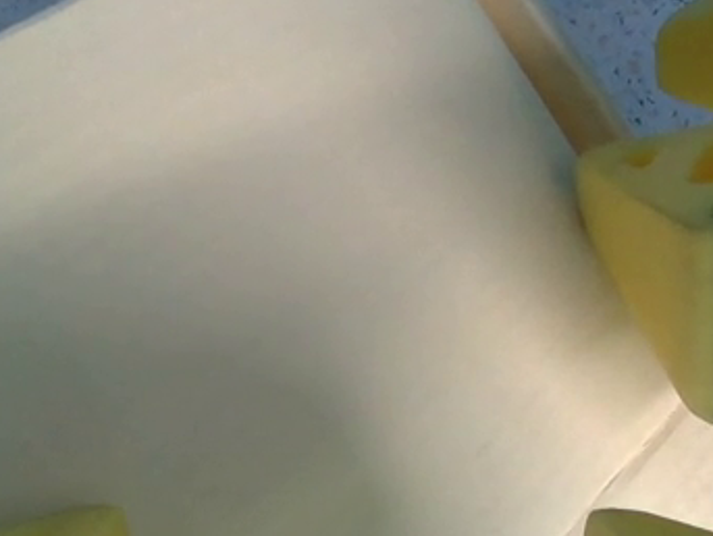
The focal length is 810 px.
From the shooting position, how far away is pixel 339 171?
115 millimetres

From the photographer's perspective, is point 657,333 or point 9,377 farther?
point 657,333

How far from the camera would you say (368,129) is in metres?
0.117

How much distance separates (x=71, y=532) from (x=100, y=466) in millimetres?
16

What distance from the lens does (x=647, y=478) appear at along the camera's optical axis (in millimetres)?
129

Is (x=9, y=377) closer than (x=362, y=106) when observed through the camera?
Yes

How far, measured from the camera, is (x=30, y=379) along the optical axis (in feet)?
0.311

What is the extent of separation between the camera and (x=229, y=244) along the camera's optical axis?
10.7cm

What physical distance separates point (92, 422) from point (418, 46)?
7.1 centimetres

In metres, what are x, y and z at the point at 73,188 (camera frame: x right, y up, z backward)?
(-0.035, 0.010, -0.100)

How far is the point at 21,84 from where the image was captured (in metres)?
0.099

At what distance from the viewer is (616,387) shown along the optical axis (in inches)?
5.05

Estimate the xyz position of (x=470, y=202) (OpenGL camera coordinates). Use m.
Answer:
(0.017, 0.010, -0.123)

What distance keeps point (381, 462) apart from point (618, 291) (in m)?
0.049

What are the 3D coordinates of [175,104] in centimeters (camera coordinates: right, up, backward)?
(-2.4, 2.2, -10.6)

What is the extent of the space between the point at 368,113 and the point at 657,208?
4.2cm

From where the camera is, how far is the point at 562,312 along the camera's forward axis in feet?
0.413

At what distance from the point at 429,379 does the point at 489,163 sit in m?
0.035

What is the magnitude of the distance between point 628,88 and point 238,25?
0.387 ft

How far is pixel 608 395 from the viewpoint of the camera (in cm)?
12.7
